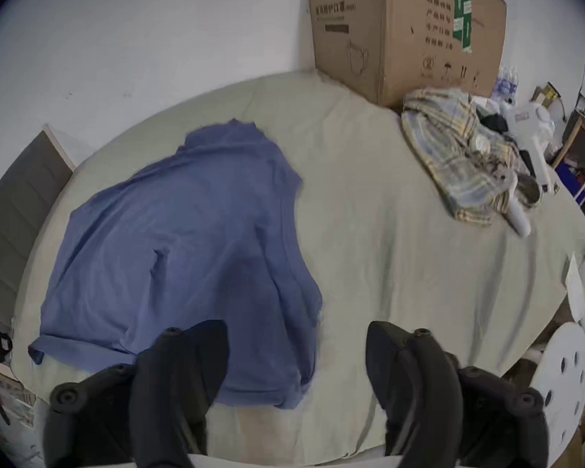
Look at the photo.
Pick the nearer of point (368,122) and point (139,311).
Point (139,311).

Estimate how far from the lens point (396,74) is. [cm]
39.2 centimetres.

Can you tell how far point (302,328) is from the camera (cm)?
19.7 centimetres.

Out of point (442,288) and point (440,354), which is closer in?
Point (440,354).

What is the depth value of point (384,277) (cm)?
21.7 centimetres.

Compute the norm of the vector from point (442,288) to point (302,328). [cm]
16.6 centimetres.

